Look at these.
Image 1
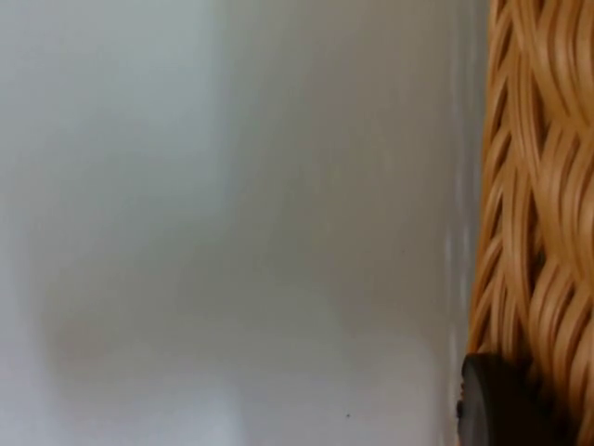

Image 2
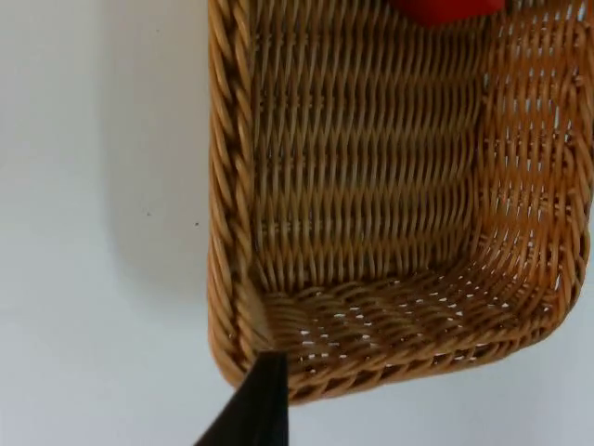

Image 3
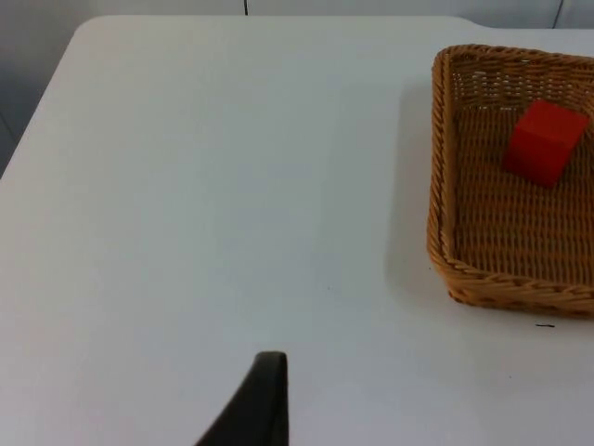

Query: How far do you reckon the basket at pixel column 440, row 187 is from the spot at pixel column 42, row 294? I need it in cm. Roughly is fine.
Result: 33 cm.
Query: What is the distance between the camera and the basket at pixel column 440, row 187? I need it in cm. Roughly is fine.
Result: 45 cm.
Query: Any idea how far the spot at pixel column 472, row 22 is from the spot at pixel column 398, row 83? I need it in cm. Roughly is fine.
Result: 16 cm.
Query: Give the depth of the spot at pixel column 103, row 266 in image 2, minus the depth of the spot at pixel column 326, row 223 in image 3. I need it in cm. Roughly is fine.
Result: -26 cm.
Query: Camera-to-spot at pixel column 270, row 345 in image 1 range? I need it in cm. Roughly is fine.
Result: 12 cm.
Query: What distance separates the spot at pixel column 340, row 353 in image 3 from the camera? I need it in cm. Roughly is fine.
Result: 42 cm.
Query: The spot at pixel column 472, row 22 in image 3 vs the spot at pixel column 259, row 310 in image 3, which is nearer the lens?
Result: The spot at pixel column 259, row 310 in image 3.
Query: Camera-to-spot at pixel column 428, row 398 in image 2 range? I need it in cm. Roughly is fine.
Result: 33 cm.
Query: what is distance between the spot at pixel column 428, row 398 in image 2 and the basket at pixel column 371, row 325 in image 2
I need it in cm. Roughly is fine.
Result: 11 cm.
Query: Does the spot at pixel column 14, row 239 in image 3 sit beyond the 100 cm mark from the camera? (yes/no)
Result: No.
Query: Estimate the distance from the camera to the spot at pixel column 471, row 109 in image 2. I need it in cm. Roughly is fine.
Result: 29 cm.
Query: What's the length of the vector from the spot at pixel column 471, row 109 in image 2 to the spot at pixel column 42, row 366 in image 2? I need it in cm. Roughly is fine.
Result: 23 cm.
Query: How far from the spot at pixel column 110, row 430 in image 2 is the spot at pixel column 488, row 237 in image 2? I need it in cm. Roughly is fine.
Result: 21 cm.
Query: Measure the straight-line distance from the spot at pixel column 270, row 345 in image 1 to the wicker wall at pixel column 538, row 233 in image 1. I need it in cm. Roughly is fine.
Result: 6 cm.
